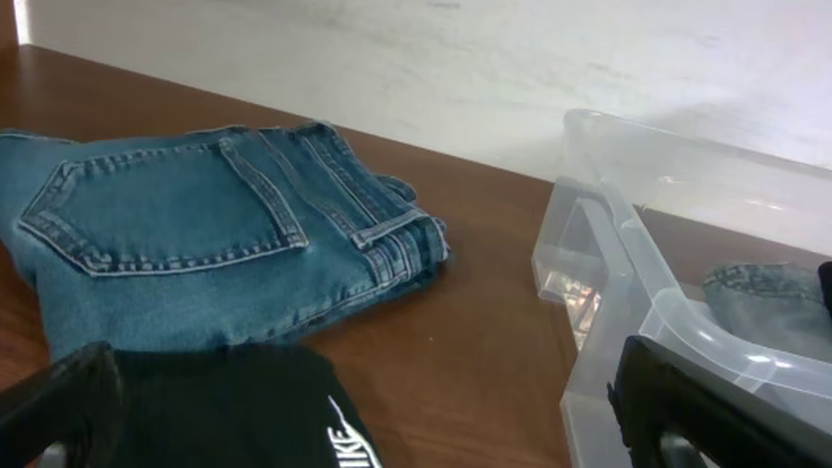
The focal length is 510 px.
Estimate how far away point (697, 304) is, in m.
0.444
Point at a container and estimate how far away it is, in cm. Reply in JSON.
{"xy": [675, 205], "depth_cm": 42.5}
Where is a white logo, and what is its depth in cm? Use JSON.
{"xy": [342, 437], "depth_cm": 23.9}
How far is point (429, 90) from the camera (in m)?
0.602
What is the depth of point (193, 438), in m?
0.227
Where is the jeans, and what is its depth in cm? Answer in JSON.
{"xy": [205, 240], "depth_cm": 31.1}
